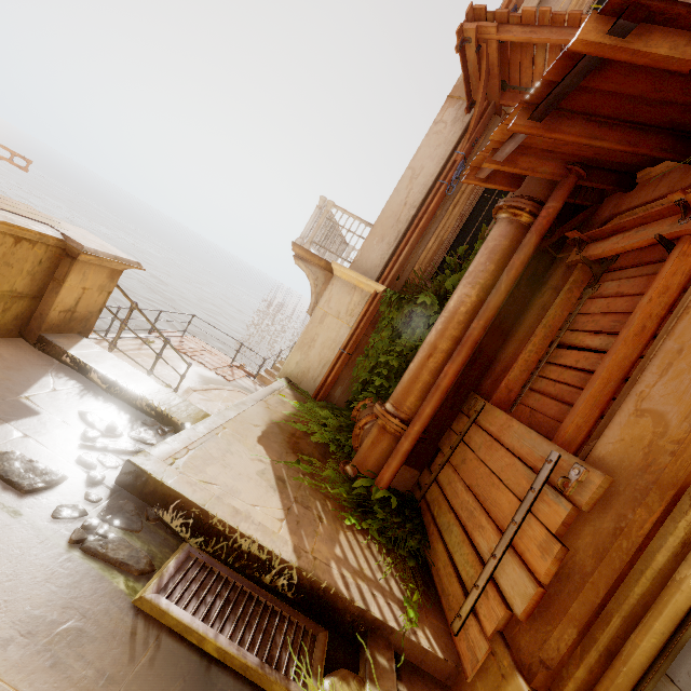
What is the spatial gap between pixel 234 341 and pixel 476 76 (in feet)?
156

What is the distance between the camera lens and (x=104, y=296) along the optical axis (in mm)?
4012

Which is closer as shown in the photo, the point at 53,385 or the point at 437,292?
the point at 53,385

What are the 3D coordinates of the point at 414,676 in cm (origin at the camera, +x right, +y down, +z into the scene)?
(44, 214, 224)

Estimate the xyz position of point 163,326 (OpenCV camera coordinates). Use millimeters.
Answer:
(-20075, -2085, 38125)

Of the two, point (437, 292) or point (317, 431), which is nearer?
point (317, 431)

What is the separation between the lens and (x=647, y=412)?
2139mm

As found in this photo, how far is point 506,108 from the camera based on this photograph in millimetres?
6309

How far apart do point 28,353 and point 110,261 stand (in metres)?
1.17

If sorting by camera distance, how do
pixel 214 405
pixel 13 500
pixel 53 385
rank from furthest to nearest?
pixel 214 405 → pixel 53 385 → pixel 13 500

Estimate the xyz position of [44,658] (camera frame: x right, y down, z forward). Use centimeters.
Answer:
(-124, 129, 142)

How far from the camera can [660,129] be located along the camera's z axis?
2816 mm

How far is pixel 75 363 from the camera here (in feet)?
11.4

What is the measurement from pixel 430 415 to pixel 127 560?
2829 mm

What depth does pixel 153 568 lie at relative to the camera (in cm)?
201

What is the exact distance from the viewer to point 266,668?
1814mm

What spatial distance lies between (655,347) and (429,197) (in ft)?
15.3

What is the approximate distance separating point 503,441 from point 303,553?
200cm

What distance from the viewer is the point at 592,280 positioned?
12.2 ft

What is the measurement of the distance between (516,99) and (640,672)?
23.8 ft

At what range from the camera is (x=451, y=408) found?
442 cm

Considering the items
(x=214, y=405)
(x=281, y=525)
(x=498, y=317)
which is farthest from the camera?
(x=214, y=405)

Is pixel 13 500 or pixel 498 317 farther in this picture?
pixel 498 317
